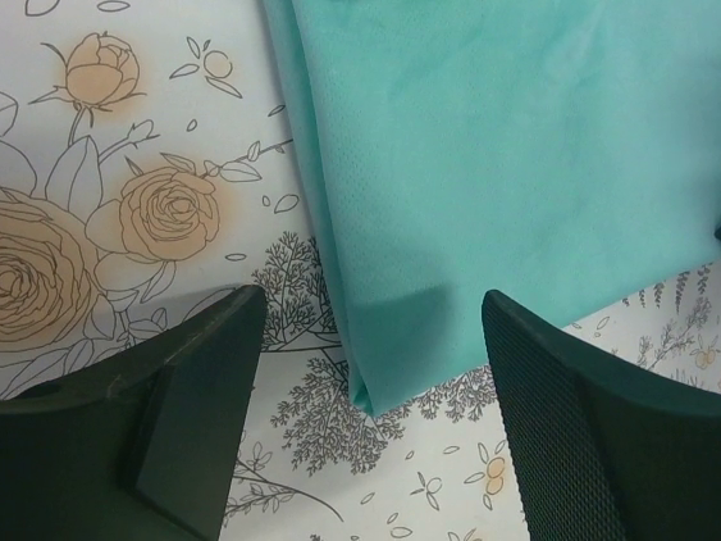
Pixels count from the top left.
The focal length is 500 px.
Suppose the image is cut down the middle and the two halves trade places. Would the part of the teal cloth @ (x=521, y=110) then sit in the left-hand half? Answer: yes
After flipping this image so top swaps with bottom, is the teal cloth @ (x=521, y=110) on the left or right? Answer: right
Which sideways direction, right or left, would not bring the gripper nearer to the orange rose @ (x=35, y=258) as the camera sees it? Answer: right
